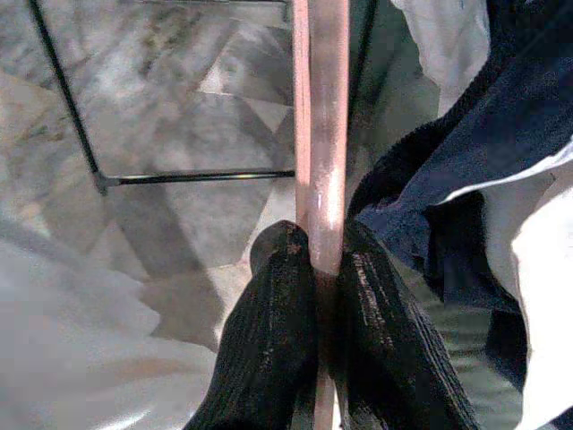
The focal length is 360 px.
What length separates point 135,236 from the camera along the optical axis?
791 millimetres

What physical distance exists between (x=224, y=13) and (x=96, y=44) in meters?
0.35

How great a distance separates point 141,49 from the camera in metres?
0.94

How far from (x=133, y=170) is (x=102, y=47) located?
36.8cm

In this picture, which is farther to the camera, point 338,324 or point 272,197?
point 272,197

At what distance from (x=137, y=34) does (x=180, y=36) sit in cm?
11.3

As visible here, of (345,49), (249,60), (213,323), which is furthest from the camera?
(249,60)

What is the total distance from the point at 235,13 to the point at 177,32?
6.78 inches

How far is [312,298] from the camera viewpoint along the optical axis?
6.8 centimetres

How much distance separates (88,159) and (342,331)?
90.3 centimetres

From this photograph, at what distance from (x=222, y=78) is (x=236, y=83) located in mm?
41

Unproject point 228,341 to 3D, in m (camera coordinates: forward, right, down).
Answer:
(0.062, -0.011, 0.023)

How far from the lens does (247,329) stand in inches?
2.40

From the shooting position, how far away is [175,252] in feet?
2.59

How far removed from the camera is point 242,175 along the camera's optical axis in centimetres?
85.8

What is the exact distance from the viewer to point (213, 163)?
865 mm

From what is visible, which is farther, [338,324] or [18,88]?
[18,88]

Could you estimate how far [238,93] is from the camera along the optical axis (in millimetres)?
935

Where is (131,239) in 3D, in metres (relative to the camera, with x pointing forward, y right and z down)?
(0.788, -0.350, 0.066)

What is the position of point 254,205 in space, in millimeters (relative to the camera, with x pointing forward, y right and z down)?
(840, -82, -10)

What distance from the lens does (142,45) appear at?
0.95 m

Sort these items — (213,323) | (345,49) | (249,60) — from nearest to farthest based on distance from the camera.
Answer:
(345,49)
(213,323)
(249,60)

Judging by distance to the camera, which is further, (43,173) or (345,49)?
(43,173)
